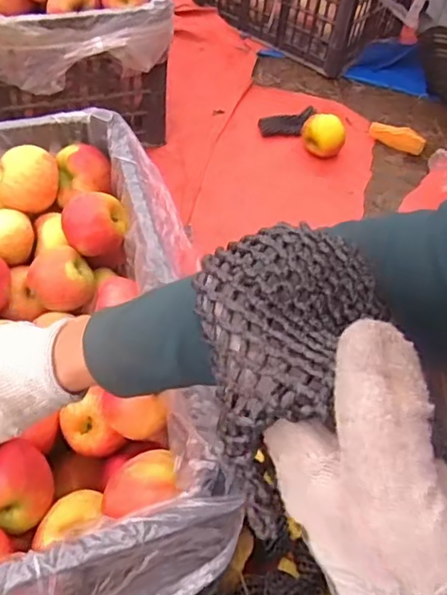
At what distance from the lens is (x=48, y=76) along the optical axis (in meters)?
0.888

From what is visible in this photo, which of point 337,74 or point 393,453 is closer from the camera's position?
point 393,453

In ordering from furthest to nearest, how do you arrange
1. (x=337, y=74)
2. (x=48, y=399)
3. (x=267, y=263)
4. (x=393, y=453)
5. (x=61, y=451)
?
(x=337, y=74) → (x=61, y=451) → (x=48, y=399) → (x=267, y=263) → (x=393, y=453)

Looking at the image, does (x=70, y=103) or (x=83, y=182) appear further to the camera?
(x=70, y=103)

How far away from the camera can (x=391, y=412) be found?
162 millimetres

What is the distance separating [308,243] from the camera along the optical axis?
0.245 m

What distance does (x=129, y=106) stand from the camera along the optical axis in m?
1.036

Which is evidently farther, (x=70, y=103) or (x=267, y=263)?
(x=70, y=103)

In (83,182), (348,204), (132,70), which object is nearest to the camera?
(83,182)

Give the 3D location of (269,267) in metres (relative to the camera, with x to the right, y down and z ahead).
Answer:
(0.018, -0.012, 0.229)

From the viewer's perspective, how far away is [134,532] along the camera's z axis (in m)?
0.396

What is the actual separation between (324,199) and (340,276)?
85.6 cm

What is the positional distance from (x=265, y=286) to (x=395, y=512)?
0.092 meters

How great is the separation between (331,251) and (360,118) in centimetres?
109.6

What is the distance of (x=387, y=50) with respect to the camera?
1.329m

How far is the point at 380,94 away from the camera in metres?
1.334

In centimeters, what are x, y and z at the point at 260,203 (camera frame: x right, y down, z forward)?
(6.7, -17.3, 102.9)

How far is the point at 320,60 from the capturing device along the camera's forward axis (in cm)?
136.7

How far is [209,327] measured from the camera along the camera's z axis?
0.222m

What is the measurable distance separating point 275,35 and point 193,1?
28.1cm

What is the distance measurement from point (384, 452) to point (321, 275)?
0.093 m

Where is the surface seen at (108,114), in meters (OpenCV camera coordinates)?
(-0.141, -0.223, 0.668)
